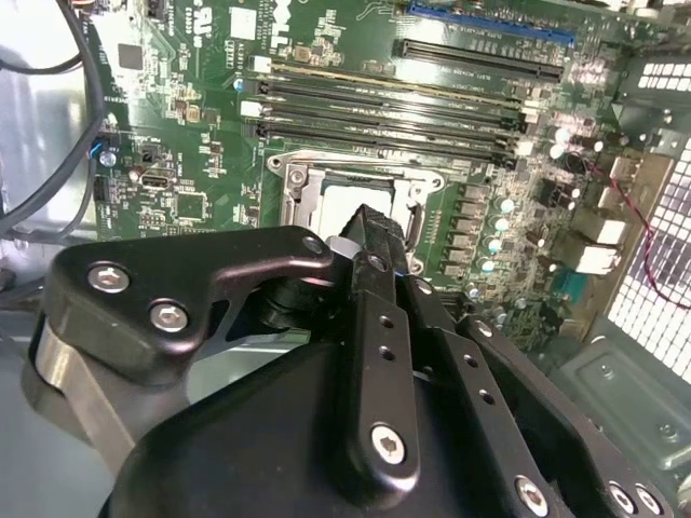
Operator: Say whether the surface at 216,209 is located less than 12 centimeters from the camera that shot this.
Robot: No
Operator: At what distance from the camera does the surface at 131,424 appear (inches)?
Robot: 2.5 inches
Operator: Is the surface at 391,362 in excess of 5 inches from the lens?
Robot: No
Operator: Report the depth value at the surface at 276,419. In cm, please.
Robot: 6.9 centimeters
